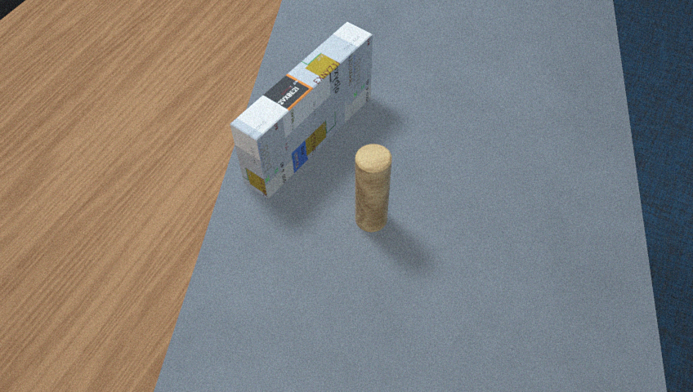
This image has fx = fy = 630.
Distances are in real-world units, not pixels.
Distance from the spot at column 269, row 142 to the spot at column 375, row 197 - 8.2 cm
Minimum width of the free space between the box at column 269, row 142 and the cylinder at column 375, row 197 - 6.0 cm
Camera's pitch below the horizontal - 55°
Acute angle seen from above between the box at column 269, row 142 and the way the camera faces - 38°
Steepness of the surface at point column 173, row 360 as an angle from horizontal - 0°
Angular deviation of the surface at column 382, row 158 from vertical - 90°
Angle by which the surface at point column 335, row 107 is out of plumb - 0°
